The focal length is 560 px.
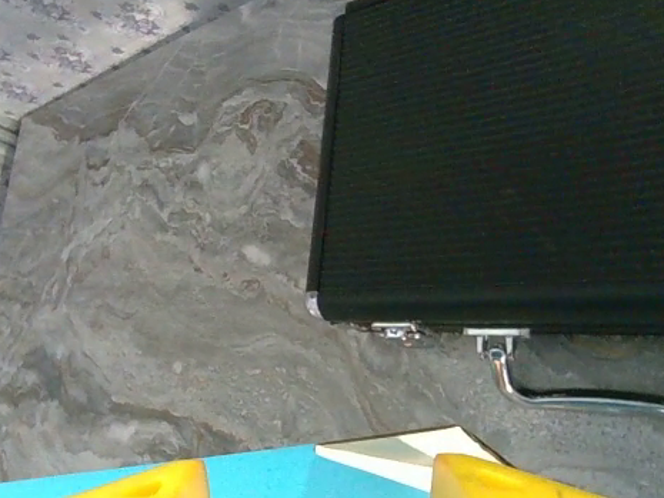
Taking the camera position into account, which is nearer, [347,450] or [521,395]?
[347,450]

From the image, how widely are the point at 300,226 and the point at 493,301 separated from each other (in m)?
0.192

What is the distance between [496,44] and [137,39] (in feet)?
1.451

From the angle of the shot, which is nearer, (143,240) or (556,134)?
(556,134)

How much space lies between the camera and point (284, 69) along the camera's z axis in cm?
47.6

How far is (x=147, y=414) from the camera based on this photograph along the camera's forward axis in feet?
1.488

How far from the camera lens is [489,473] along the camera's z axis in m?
0.082

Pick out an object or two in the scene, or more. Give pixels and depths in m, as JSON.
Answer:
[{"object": "black hard case", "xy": [556, 130], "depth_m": 0.262}]

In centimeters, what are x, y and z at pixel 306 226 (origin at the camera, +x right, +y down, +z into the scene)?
(-1.9, -1.7, 41.5)

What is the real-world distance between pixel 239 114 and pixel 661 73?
13.23 inches

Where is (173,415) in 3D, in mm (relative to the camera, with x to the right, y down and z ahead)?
(-127, 134, 436)

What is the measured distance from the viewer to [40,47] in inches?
24.14

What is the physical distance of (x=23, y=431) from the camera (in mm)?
546

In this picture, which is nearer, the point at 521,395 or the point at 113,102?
the point at 521,395

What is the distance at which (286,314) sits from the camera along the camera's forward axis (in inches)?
15.85

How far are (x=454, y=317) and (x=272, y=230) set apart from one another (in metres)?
0.198

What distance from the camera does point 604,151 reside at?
24.7 centimetres

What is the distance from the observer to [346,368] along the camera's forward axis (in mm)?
362
